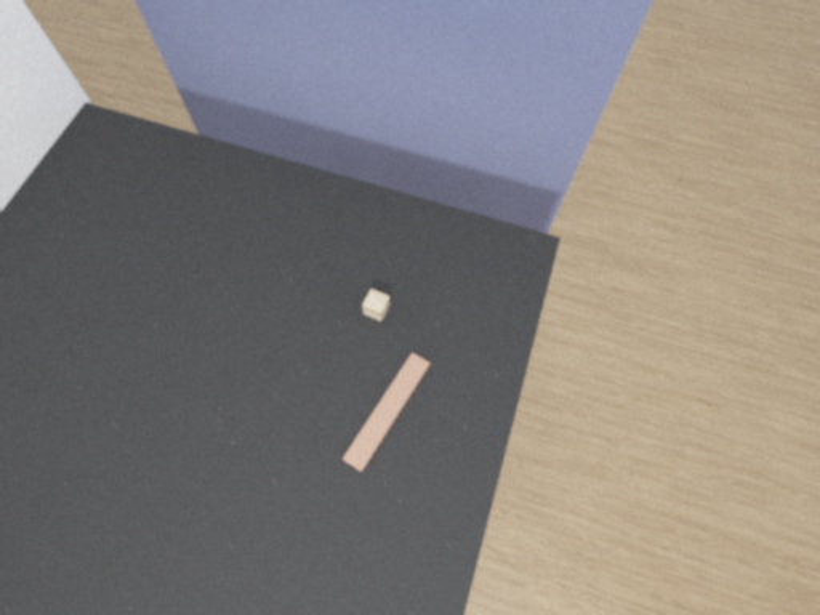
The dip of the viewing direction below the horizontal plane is 66°.
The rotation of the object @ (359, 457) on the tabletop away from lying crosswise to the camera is 58°.
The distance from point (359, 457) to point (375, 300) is 254 mm.
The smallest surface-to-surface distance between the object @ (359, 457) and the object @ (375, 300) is 79 mm.
